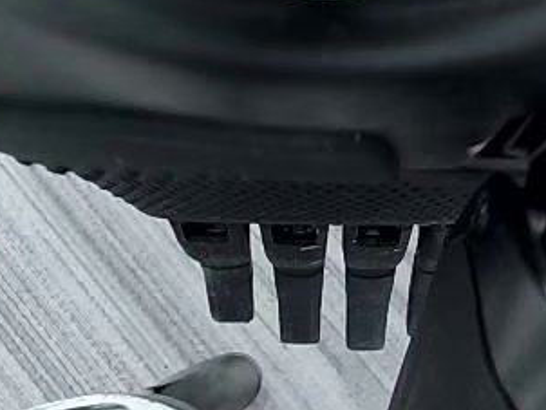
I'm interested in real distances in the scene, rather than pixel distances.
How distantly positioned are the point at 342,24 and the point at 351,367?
0.552 metres

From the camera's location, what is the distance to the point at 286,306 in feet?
0.581

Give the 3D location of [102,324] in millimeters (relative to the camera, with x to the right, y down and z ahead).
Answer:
(-173, 123, 573)

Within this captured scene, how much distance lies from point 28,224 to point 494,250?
0.628m

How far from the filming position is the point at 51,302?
582mm

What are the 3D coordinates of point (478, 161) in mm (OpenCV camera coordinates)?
(24, -5, 63)

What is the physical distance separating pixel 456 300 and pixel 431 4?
2.9cm

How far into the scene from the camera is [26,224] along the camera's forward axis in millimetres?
618

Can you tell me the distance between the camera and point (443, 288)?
2.43 inches

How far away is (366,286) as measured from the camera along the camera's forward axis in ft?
0.510

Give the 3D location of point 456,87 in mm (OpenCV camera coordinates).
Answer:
(17, -11, 53)

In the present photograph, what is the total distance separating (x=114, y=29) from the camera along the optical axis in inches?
2.10

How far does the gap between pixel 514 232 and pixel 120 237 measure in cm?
59.3

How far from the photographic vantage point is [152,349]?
0.563 meters

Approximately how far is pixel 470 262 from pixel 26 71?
48 mm

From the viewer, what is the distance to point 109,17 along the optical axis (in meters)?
0.053

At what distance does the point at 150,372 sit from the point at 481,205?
1.781 ft

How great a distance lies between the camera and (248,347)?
1.863 ft
